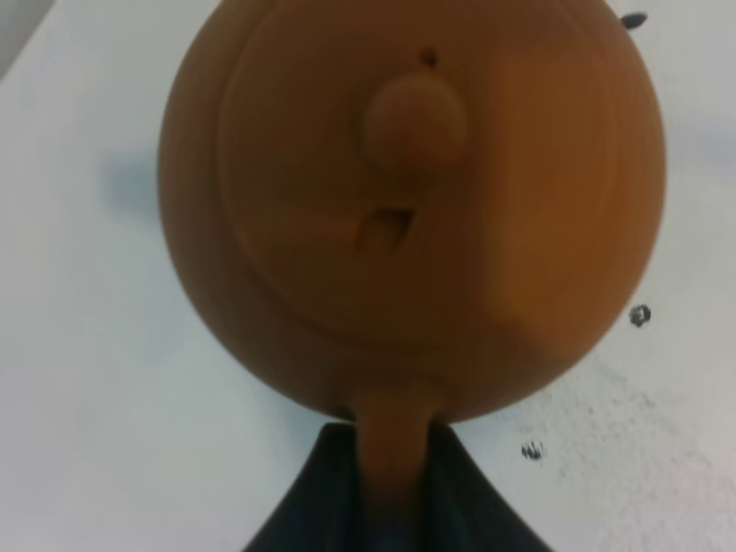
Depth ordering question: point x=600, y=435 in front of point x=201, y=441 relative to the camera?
Yes

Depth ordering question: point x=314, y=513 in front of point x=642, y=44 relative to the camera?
Yes

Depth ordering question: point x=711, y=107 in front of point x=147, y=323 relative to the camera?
Yes

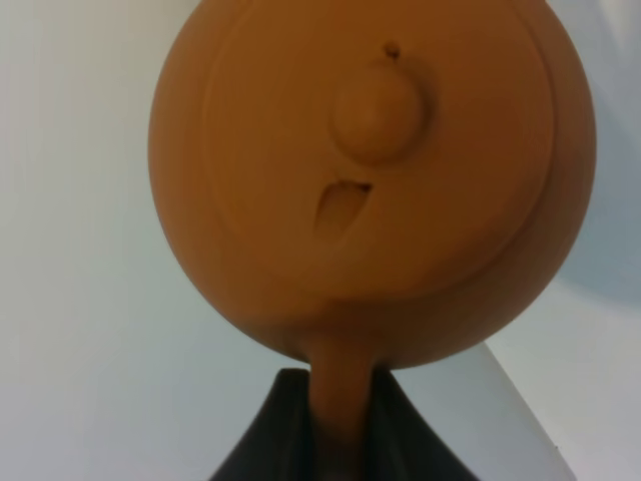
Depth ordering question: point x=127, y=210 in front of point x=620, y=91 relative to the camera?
No

